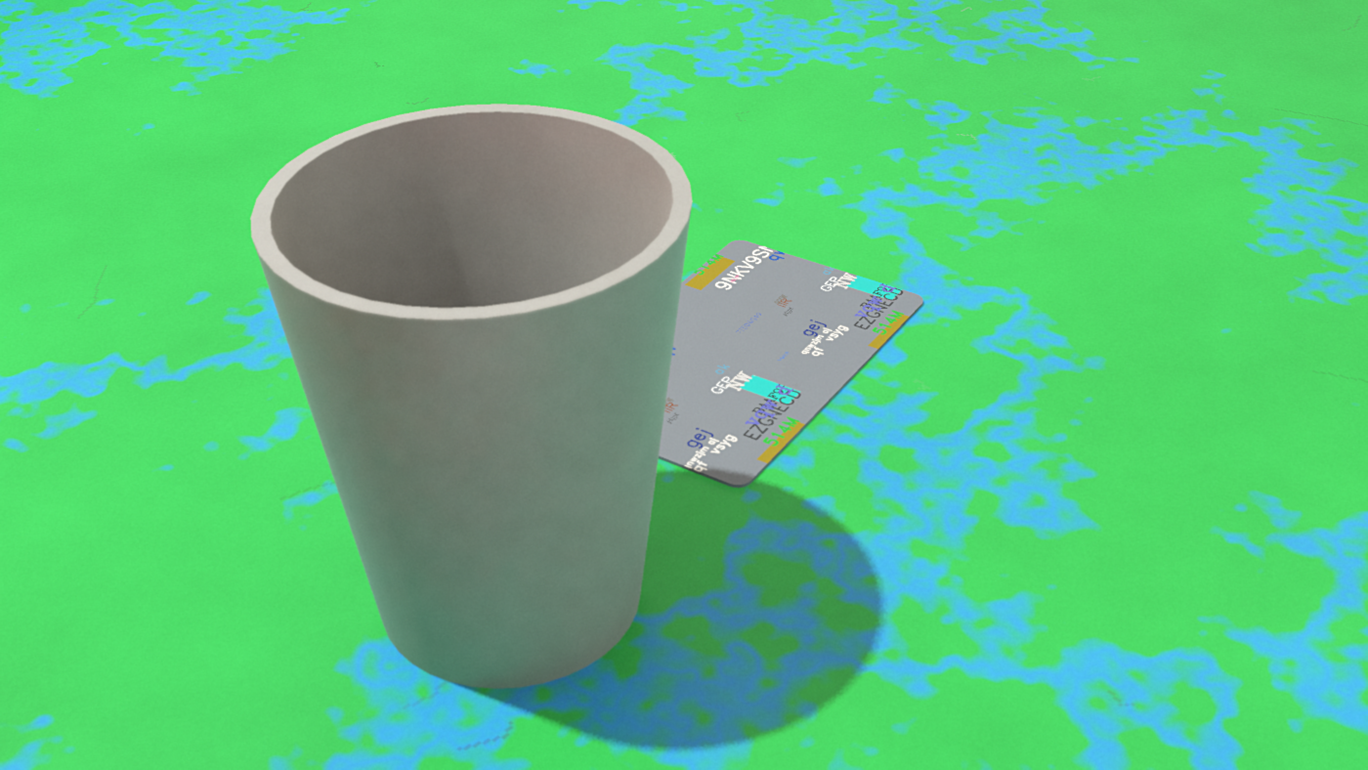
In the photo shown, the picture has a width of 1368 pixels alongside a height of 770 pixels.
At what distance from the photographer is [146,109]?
1.595ft

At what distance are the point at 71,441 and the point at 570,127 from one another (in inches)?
5.58

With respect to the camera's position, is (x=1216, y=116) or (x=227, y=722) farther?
(x=1216, y=116)

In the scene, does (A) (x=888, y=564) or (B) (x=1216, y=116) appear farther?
(B) (x=1216, y=116)

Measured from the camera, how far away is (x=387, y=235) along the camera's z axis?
0.294 m

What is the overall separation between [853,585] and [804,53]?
0.245 m

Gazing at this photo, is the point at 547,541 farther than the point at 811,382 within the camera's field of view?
No

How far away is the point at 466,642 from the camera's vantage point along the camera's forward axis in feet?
0.937

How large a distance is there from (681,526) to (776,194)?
138 millimetres

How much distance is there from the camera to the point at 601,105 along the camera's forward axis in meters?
0.486

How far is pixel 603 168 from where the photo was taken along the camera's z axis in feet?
0.945

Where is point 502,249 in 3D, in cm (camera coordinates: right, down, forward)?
(-3.3, -2.5, 30.3)

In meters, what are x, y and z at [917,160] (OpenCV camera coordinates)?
(0.064, -0.062, 0.455)

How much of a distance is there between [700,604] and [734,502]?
1.21 inches

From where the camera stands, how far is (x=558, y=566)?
0.905ft

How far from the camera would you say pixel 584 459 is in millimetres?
263

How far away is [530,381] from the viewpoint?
246mm

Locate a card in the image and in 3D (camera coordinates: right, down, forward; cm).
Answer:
(766,355), at (1.9, -0.7, 37.7)
